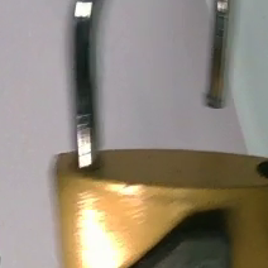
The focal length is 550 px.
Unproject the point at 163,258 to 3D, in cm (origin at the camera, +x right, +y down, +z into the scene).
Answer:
(0.8, 3.2, 13.6)

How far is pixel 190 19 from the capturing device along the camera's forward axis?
80.9 centimetres

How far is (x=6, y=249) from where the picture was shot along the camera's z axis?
0.709 metres

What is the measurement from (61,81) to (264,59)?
285 mm

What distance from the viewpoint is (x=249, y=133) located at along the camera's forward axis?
0.701m

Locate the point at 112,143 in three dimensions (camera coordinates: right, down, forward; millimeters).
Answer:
(-30, 14, 759)

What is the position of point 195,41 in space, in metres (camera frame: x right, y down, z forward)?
(0.090, -0.135, 0.805)

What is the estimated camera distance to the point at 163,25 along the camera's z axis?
0.799 m

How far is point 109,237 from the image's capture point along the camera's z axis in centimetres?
14.3

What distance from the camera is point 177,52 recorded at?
2.615ft

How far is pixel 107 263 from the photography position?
147 mm

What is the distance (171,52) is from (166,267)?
2.224 ft

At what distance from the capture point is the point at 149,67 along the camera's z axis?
0.786 meters

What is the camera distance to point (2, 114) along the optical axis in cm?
73.6
